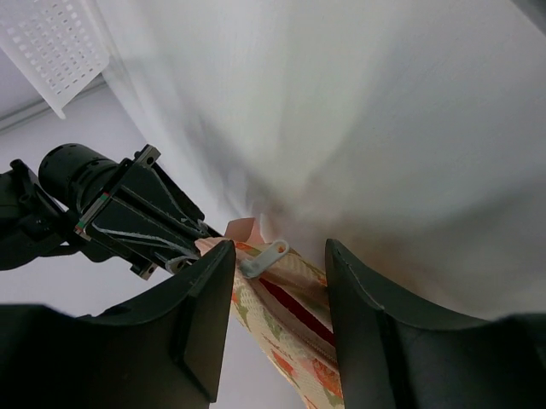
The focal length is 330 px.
How far off is the spot at (229, 171) from whoever took this picture? -> roughly 29.2 cm
Looking at this photo, what's the depth of the spot at (76, 106)? -> roughly 78.4 cm
distance from the spot at (514, 185) to the spot at (341, 69)? -> roughly 5.8 cm
Give me the depth of the spot at (341, 69). -> roughly 10.4 cm
What's the depth of the spot at (222, 283) in this frame? -> roughly 11.6 cm
Is the spot at (489, 288) nearer to the point the photo was taken from than the spot at (440, 38)? True or false? -> false
